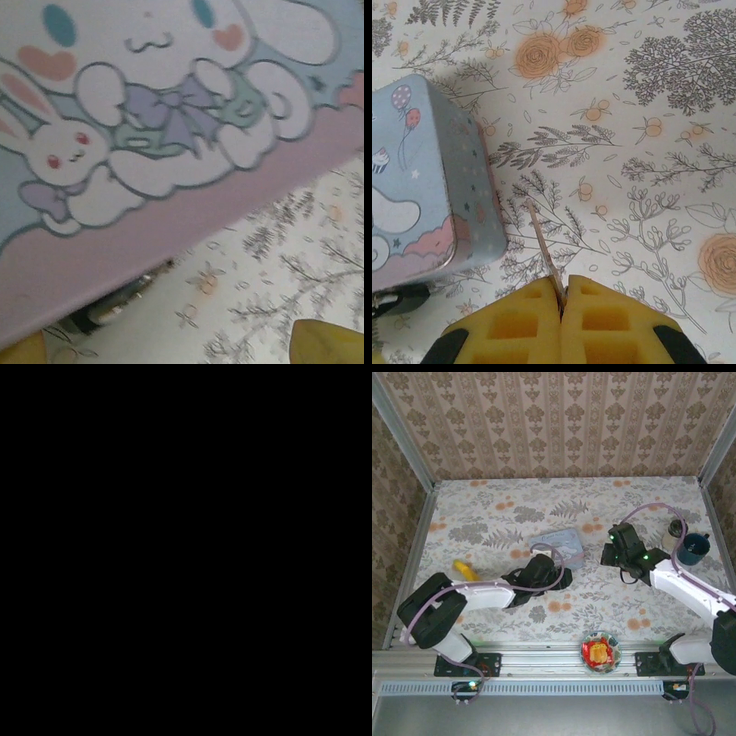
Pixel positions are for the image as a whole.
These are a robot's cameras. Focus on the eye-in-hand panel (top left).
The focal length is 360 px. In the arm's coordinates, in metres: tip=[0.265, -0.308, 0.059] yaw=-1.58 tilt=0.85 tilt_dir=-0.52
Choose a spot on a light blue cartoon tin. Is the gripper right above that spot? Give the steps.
Light blue cartoon tin: at (139, 126)
Going straight down, the gripper lands at: (109, 331)
Error right in the picture ≈ -0.021 m (measured in the arm's xy plane; from this camera angle, the point appears right of the landing spot)
Error up in the picture ≈ 0.043 m
Picture right, in the arm's axes = (cos(yaw), sin(yaw)) = (cos(-1.58), sin(-1.58)) = (-0.009, -1.000)
Picture up, in the arm's axes = (-sin(yaw), cos(yaw)) = (1.000, -0.009)
Move = error right × picture right + error up × picture up = -0.021 × (-0.009, -1.000) + 0.043 × (1.000, -0.009) = (0.043, 0.021) m
Target = tip + move = (0.265, -0.308) + (0.043, 0.021) = (0.308, -0.287) m
Length of the move = √(0.043² + 0.021²) = 0.048 m
Lined up (within 0.02 m)? 0.048 ≥ 0.02, so no
